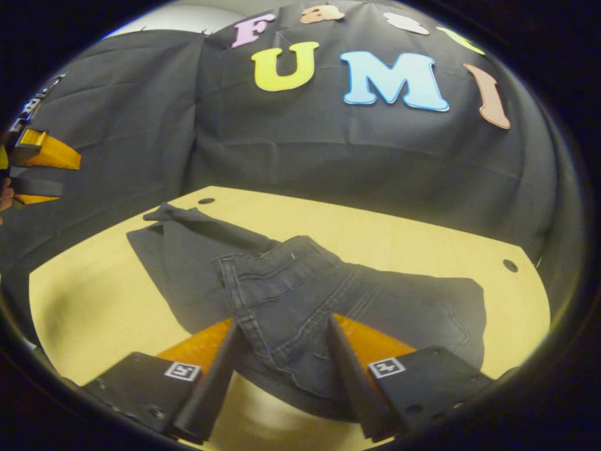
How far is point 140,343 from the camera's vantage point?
132 millimetres

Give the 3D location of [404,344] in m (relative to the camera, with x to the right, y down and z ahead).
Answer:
(0.059, 0.073, 0.079)

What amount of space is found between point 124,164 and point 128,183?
136 mm

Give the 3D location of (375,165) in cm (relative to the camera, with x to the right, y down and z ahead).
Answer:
(26.4, -23.9, 63.4)

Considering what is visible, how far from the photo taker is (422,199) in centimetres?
59.1

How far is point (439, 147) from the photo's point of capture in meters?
0.494

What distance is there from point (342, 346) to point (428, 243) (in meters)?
0.392

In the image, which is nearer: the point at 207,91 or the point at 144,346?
the point at 144,346

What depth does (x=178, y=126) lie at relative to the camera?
1.009 metres

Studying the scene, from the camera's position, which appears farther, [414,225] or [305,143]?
[305,143]

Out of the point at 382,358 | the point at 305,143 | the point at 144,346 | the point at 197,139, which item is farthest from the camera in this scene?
the point at 197,139

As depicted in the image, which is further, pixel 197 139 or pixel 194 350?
pixel 197 139

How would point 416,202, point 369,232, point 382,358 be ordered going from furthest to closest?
point 416,202
point 369,232
point 382,358

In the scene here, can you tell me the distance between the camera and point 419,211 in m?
0.610

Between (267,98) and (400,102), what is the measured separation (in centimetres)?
57.3

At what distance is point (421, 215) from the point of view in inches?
24.01

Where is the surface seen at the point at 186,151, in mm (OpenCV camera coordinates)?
(-784, -594, 1138)

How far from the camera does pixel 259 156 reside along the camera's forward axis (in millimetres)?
874

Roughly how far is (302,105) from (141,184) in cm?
105.3

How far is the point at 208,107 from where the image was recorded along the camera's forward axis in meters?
0.918

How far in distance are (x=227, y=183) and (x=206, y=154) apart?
0.286m

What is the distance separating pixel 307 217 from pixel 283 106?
1.960 feet

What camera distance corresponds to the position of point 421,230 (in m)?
0.447
